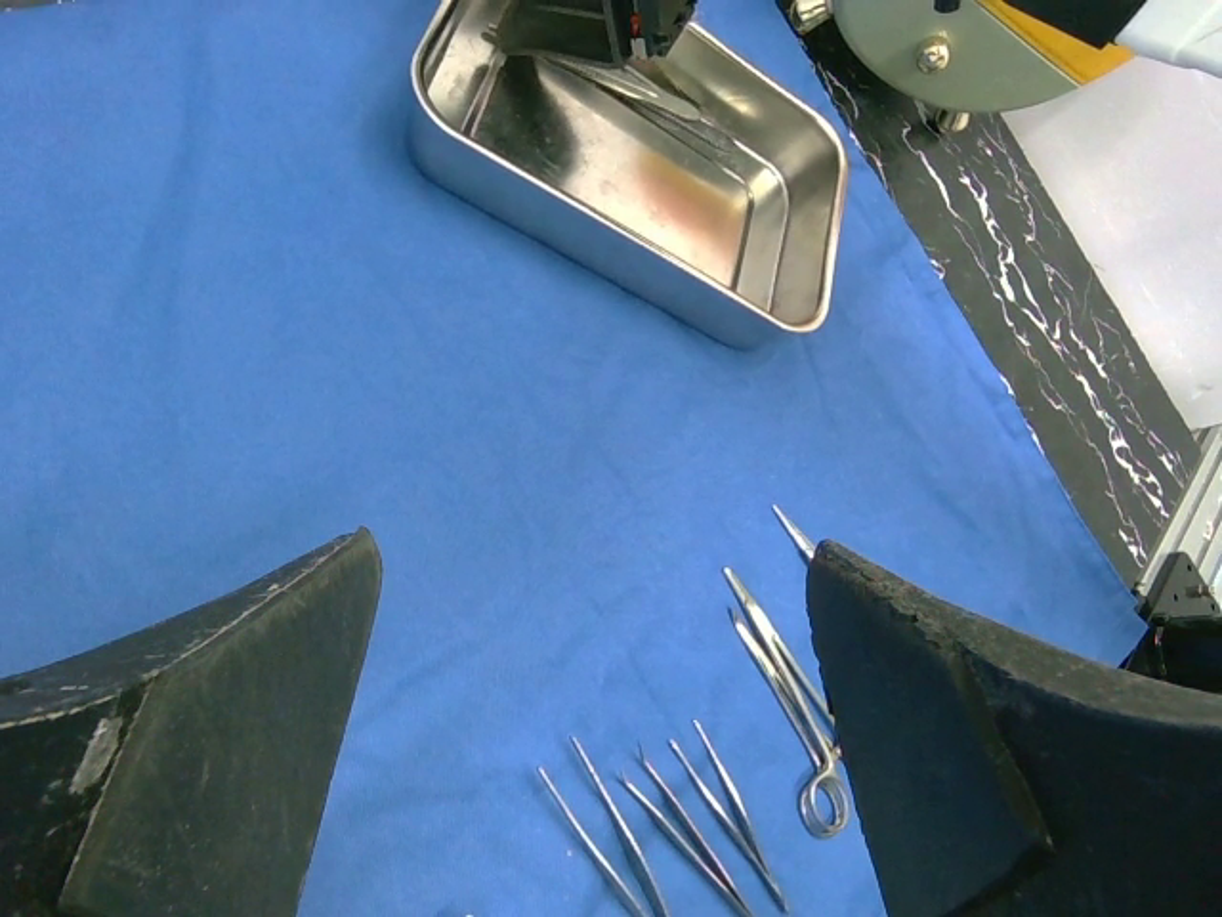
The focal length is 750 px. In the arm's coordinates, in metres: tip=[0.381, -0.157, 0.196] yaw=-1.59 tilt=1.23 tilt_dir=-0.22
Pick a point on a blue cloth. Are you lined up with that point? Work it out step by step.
Blue cloth: pixel (273, 348)
Spot straight below the gripper: (375, 625)
Error right in the picture ≈ -0.051 m
Error up in the picture ≈ 0.108 m
Picture right, in the arm's axes = (cos(yaw), sin(yaw)) = (cos(-1.59), sin(-1.59)) = (-0.019, -1.000)
Picture up, in the arm's axes = (-sin(yaw), cos(yaw)) = (1.000, -0.019)
Move = error right × picture right + error up × picture up = -0.051 × (-0.019, -1.000) + 0.108 × (1.000, -0.019) = (0.109, 0.049) m
New position = tip + move = (0.381, -0.157) + (0.109, 0.049) = (0.490, -0.108) m
Length of the move = √(0.109² + 0.049²) = 0.120 m
Lined up (within 0.02 m)? 0.120 ≥ 0.02, so no
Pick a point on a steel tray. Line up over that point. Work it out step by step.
Steel tray: pixel (711, 214)
Spot straight below the gripper: (375, 625)
Error right in the picture ≈ 0.173 m
Error up in the picture ≈ 0.248 m
Picture right, in the arm's axes = (cos(yaw), sin(yaw)) = (cos(-1.59), sin(-1.59)) = (-0.019, -1.000)
Picture up, in the arm's axes = (-sin(yaw), cos(yaw)) = (1.000, -0.019)
Move = error right × picture right + error up × picture up = 0.173 × (-0.019, -1.000) + 0.248 × (1.000, -0.019) = (0.245, -0.178) m
New position = tip + move = (0.381, -0.157) + (0.245, -0.178) = (0.626, -0.335) m
Length of the move = √(0.245² + (-0.178)²) = 0.303 m
Lined up before moving (within 0.02 m)? 0.303 ≥ 0.02, so no
